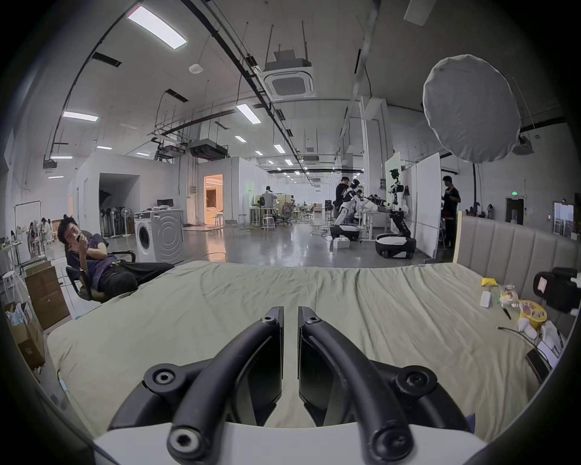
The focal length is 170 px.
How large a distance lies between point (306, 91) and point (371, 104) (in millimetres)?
1736

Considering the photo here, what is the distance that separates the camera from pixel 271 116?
436.8 cm

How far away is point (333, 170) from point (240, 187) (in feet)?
12.960

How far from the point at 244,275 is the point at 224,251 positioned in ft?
9.021

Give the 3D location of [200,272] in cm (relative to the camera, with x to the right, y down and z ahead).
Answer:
(-54.7, 23.8, 93.4)

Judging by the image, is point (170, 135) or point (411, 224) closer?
point (411, 224)

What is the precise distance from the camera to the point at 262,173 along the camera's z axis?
757.6 centimetres

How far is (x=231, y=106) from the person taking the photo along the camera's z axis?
4292 mm

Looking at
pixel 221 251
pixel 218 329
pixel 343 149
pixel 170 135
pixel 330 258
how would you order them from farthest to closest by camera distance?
pixel 343 149 → pixel 170 135 → pixel 221 251 → pixel 330 258 → pixel 218 329

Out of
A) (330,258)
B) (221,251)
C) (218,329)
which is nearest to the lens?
(218,329)

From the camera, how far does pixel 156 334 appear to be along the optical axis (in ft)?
1.234

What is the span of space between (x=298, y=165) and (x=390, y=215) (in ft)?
18.517

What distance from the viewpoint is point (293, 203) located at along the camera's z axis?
6725mm

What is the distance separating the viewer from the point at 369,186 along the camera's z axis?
542.2cm

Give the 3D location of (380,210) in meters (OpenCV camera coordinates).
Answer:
(1.960, -0.489, 3.446)

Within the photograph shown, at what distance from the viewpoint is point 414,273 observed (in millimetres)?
832

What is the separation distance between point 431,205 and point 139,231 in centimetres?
469.4

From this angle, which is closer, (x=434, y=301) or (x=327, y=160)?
(x=434, y=301)

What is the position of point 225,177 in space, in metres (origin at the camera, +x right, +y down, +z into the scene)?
(-2.790, -2.382, 6.777)

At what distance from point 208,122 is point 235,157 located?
1.989 meters

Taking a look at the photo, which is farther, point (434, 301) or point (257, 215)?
point (257, 215)

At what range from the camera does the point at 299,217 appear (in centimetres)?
705.0

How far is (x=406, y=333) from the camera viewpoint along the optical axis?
40.2 centimetres
